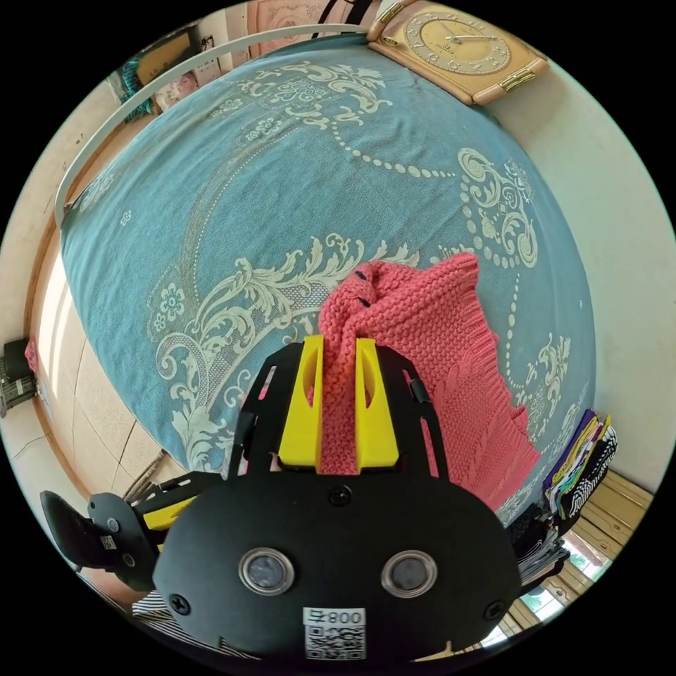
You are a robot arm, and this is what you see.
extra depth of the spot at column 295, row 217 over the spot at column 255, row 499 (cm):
14
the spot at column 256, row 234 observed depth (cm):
18
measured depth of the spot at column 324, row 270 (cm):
20
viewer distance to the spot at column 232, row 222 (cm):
18
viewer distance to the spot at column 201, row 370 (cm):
19
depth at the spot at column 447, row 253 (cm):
21
